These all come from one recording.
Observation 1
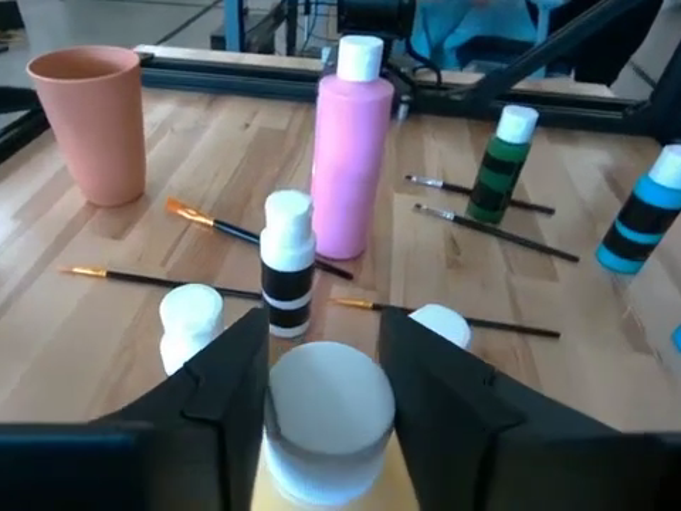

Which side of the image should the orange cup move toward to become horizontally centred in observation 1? Right
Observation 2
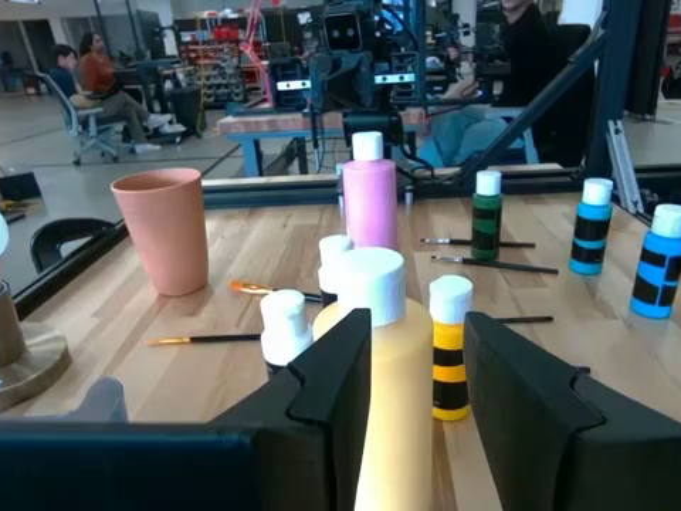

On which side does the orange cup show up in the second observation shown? Left
